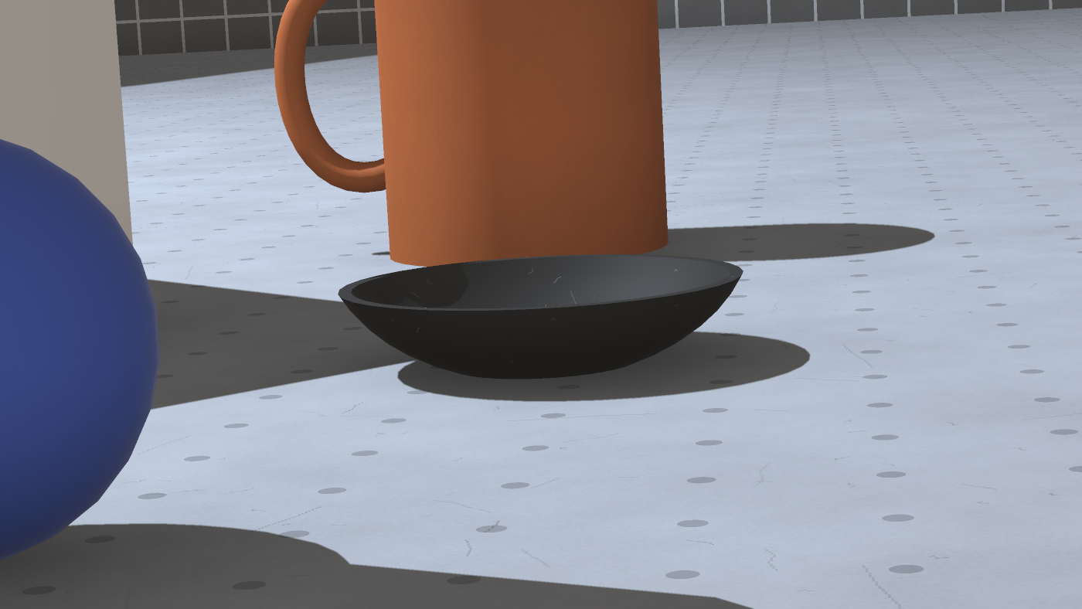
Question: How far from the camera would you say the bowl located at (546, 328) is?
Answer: 20.5 in

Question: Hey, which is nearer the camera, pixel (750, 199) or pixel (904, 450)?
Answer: pixel (904, 450)

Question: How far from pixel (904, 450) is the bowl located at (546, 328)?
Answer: 4.0 in

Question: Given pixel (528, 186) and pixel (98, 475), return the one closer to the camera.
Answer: pixel (98, 475)

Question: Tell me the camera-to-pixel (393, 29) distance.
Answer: 29.8 in

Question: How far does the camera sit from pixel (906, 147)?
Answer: 43.6 in

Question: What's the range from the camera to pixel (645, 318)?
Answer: 20.7 in

